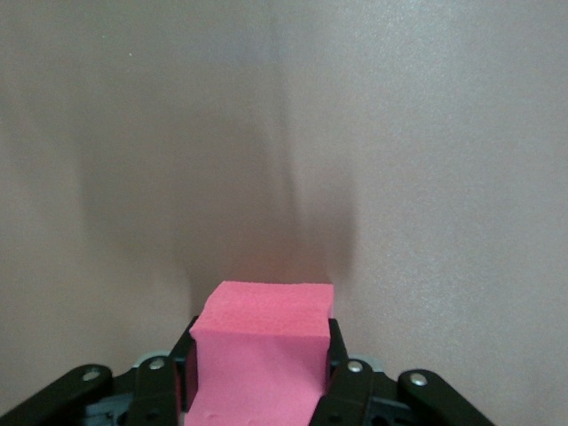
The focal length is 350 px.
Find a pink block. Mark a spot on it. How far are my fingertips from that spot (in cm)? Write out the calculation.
Where the fingertips would meet: pixel (265, 346), depth ≈ 16.4 cm
Pink block: pixel (261, 335), depth ≈ 12.7 cm
Forward = object depth - fingertip depth = 12.7 - 16.4 = -3.7 cm
Right of the fingertips ≈ 0.1 cm
Down from the fingertips ≈ -1.8 cm
Distance = √(forward² + right² + down²) = √((-3.7)² + 0.1² + (-1.8)²) = 4.1 cm
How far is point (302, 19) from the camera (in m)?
0.165
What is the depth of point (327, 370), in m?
0.126
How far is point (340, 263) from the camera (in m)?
0.178
